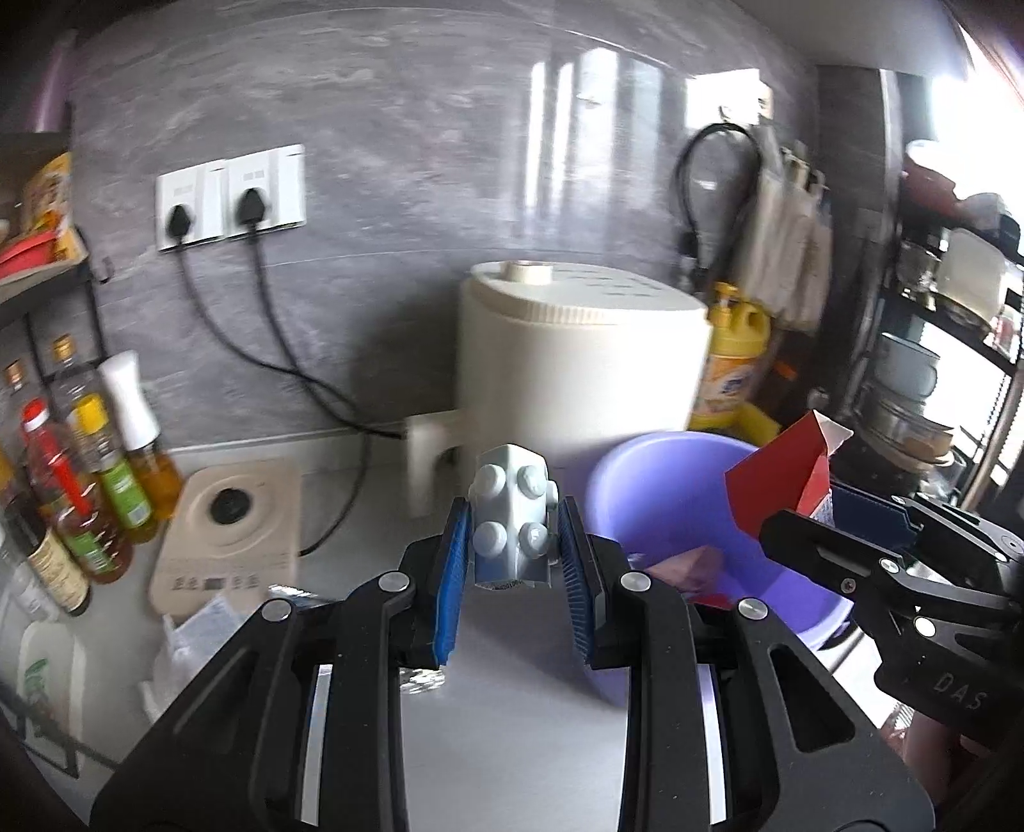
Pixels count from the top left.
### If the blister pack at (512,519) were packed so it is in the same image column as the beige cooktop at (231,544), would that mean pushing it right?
no

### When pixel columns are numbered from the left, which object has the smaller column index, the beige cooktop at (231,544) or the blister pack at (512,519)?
the beige cooktop

